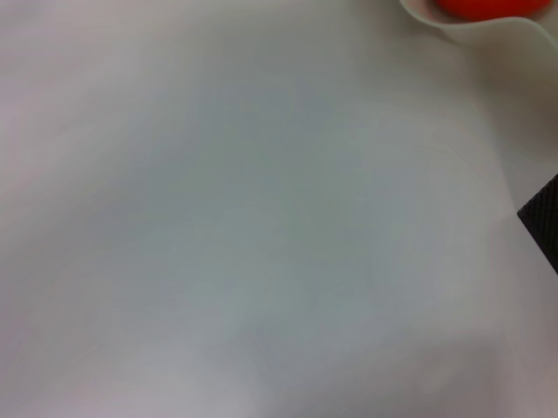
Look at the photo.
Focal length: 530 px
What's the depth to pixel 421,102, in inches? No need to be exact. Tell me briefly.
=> That's 10 inches.
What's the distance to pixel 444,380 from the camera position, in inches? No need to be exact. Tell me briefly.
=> The camera is 8 inches from pixel 444,380.
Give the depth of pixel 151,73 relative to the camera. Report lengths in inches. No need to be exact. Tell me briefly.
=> Looks like 10 inches.
